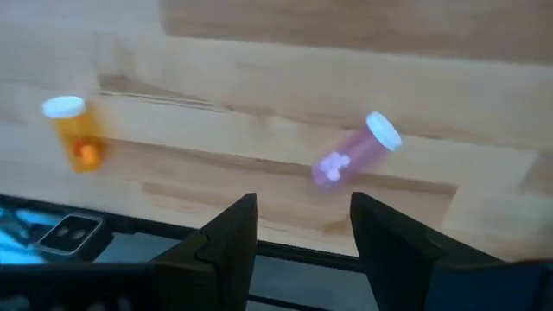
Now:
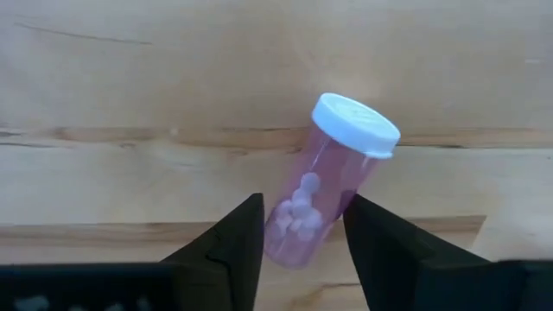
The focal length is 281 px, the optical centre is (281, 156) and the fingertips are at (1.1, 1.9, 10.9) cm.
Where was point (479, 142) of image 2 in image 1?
[451, 136]
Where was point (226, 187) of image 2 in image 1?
[303, 144]
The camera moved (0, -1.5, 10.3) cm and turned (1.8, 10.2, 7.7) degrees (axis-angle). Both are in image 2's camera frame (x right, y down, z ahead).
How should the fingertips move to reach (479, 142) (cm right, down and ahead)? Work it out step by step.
In image 1: (451, 136)
Lens distortion: small
Corrected for the turn = (451, 136) rotated by (-1.8, -10.2, -7.7) degrees = (385, 129)
Disparity in x = 385 - 479 = -94 px
Pixels from centre = 385 - 281 = 104 px
Depth = (focal length * move right - pixels from centre * move ahead) / disparity = (281 * 0 - 104 * 10.3) / (-94) = (0 - 1071.2) / (-94) = -1071.2 / (-94) = 11.4 cm
Right of the camera ~ 8.2 cm
Down from the camera ~ -0.6 cm
Offset = (right, down, depth) - fingertips = (8.2, -0.6, 11.4) - (1.1, 1.9, 10.9) = (7.1, -2.5, 0.5) cm
Is that point where the fingertips would close? no
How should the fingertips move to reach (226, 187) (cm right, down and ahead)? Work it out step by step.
In image 1: (303, 144)
Lens distortion: small
Corrected for the turn = (303, 144) rotated by (-1.8, -10.2, -7.7) degrees = (252, 153)
Disparity in y = 153 - 187 = -34 px
Pixels from centre = 153 - 156 = -3 px
Depth = (focal length * move down - pixels from centre * move ahead) / disparity = (281 * (-1.5) - (-3) * 10.3) / (-34) = (-421.5 - (-30.9)) / (-34) = -390.6 / (-34) = 11.5 cm
Right of the camera = (x - centre x) * depth / focal length = (226 - 281) * 11.5 / 281 = -2.3 cm
Down from the camera = (y - centre y) * depth / focal length = (187 - 156) * 11.5 / 281 = 1.3 cm
Offset = (right, down, depth) - fingertips = (-2.3, 1.3, 11.5) - (1.1, 1.9, 10.9) = (-3.4, -0.6, 0.6) cm
Is that point where the fingertips would close? maybe
